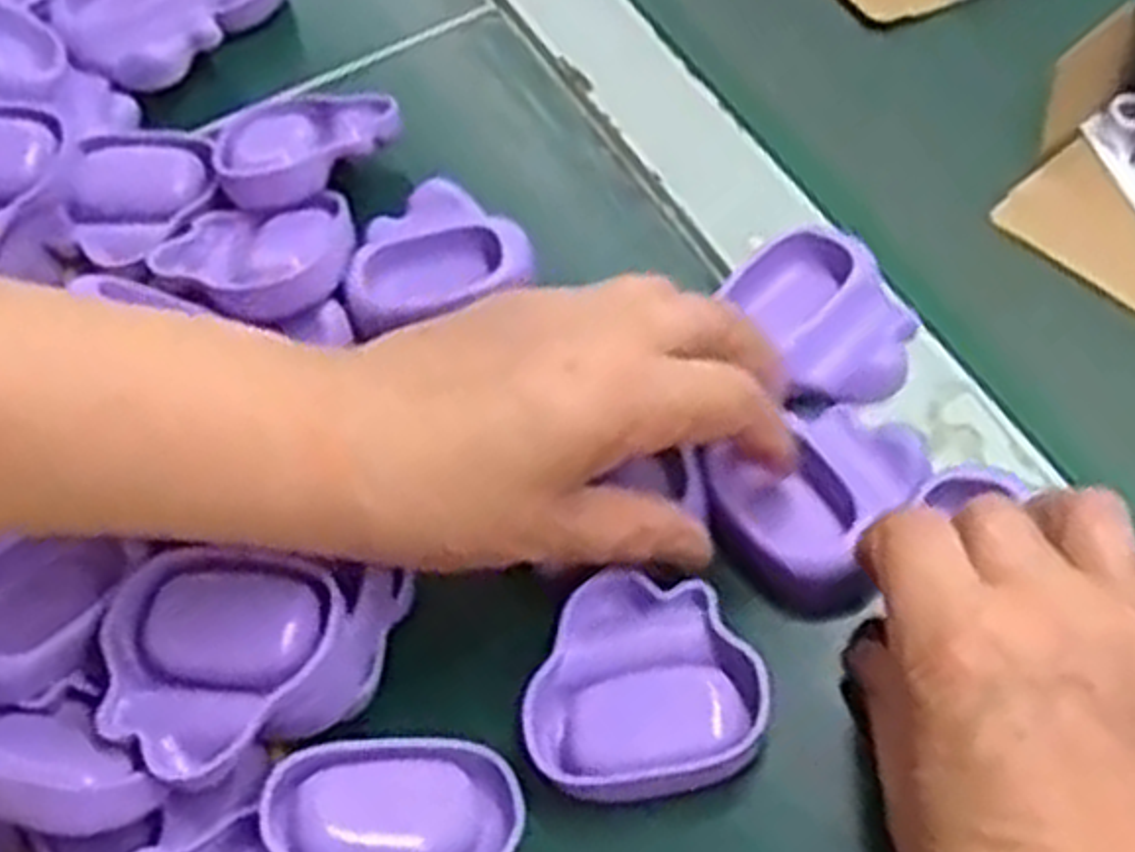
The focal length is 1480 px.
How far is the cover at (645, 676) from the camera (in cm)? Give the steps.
Edge pixels: (524, 692), (771, 692)
True size: about 6.7 cm
Apparent size = 771 - 524 = 247 px
Depth = focal length * true size / apparent size = 1480 * 6.7 / 247 = 40.1 cm
